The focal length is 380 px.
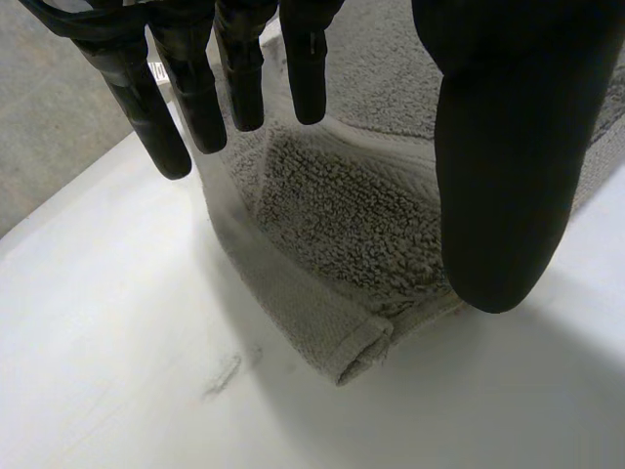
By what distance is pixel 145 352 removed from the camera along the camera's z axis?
17.3 centimetres

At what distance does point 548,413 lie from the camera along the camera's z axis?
8.7 centimetres

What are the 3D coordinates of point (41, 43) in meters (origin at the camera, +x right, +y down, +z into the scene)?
(-0.365, -0.261, 0.510)

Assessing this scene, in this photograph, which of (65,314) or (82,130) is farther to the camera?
(82,130)

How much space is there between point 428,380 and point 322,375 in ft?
0.099

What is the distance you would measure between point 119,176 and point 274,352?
37.6 cm

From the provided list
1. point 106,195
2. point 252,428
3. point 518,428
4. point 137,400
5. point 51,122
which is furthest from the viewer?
point 51,122

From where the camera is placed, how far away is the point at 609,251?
0.105 meters

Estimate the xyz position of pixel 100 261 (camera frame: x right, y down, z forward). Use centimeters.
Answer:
(-15.7, 1.7, 28.1)

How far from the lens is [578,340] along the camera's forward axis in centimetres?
9.5

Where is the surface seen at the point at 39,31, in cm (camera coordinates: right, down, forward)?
(-36.4, -27.4, 50.6)

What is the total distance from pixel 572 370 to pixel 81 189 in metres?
0.554

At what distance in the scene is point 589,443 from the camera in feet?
0.269

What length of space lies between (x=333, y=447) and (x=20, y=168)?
0.642 meters

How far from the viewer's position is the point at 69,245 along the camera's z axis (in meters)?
0.347

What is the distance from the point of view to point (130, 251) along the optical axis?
263 millimetres

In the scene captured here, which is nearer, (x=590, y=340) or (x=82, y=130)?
(x=590, y=340)

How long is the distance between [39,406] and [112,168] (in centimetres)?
35.5

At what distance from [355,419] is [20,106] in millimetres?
635

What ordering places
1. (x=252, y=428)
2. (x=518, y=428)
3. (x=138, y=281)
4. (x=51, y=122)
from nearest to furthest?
(x=518, y=428) → (x=252, y=428) → (x=138, y=281) → (x=51, y=122)

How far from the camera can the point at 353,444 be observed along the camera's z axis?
9.9 cm

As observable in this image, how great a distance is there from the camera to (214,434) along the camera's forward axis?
12.3cm
